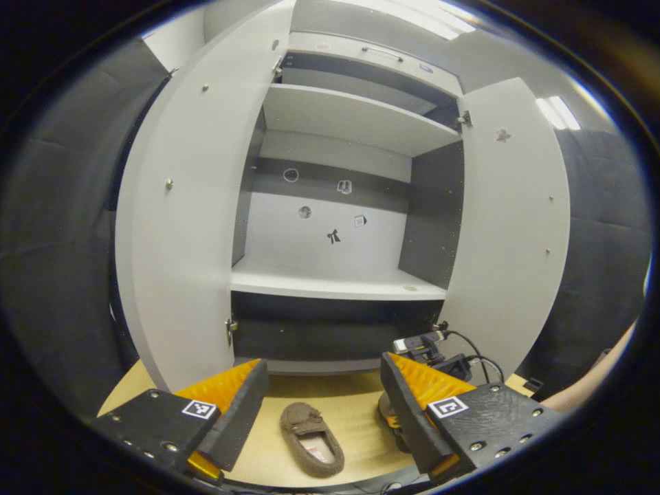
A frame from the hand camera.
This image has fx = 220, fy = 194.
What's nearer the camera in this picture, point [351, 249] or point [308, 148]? point [308, 148]
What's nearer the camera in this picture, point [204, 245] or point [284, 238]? point [204, 245]
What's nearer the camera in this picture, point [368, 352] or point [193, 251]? point [193, 251]
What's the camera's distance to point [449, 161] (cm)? ~58 centimetres
